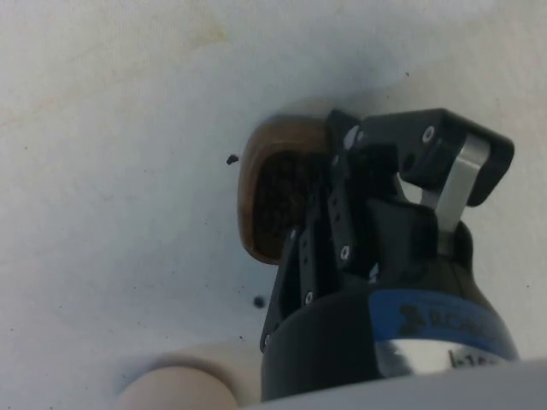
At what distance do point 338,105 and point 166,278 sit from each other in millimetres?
180

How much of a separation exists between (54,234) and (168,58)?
0.157 metres

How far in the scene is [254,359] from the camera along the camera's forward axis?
1.407 feet

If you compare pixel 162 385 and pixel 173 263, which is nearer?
pixel 173 263

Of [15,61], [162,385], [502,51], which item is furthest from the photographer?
[162,385]

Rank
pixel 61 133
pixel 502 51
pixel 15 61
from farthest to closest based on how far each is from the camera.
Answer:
pixel 61 133, pixel 15 61, pixel 502 51

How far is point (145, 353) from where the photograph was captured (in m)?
0.434

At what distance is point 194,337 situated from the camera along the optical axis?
1.352 feet

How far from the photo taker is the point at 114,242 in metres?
0.338

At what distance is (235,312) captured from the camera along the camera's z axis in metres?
0.384

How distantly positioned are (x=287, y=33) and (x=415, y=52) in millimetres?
58

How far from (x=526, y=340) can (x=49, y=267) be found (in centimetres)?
34.5

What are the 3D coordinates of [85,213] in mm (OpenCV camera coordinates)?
(-116, -1, 321)

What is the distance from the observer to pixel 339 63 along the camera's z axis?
9.42 inches

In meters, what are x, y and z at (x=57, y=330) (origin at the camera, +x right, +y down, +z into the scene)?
(-0.173, 0.093, 0.418)

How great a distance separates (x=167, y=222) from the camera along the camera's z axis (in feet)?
1.056

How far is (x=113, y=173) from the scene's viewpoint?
297 millimetres

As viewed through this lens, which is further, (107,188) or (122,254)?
(122,254)

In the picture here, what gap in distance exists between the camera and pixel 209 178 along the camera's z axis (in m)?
0.294

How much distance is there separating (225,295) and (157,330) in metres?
0.076

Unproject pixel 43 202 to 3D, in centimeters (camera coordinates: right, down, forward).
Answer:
(-14.0, -0.7, 31.7)

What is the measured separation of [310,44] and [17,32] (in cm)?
13.4

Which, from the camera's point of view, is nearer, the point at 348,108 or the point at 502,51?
the point at 502,51
